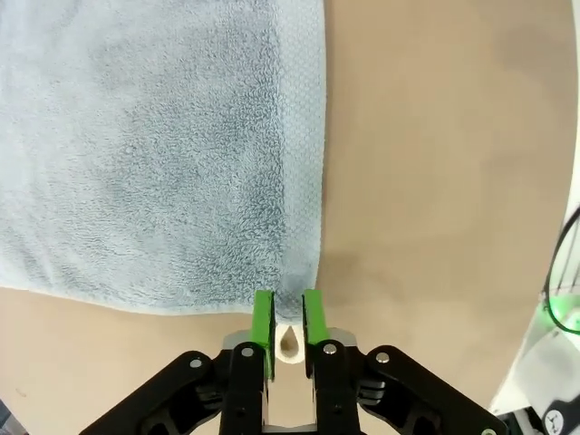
Question: Tell me how far it is between the surface at (429, 213) and the towel located at (155, 154). A rough figure will do.
Answer: 13 cm

Question: Tell me how far it is between the surface at (532, 52) and the surface at (54, 171). A rough figure will do.
Answer: 26 cm

Question: Tell me how far it is between the surface at (539, 187) and the surface at (386, 119). A rough figure will do.
Answer: 9 cm

Question: Tell me how far it is between the surface at (185, 366) and the surface at (19, 207). A rough figure will do.
Answer: 17 cm

Question: What distance separates the towel located at (155, 154) from the camera? A rough figure will do.
Answer: Roughly 14 cm from the viewpoint.

Question: the depth at the surface at (532, 52)? A rough figure will do.
Answer: The depth is 11 cm.

